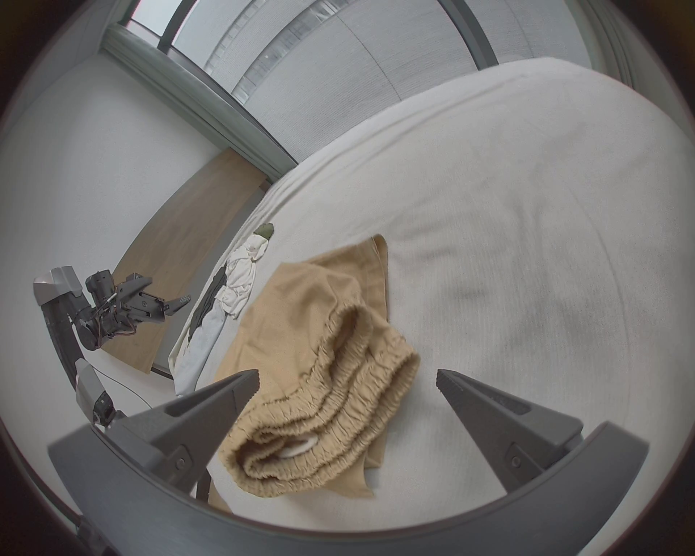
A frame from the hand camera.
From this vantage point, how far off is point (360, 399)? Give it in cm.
10.2 cm

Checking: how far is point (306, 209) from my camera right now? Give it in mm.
463 mm

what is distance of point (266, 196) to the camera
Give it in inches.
45.3 in

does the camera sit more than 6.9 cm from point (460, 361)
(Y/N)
Y

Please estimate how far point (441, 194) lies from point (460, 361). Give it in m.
0.183 m

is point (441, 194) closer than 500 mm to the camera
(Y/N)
Y

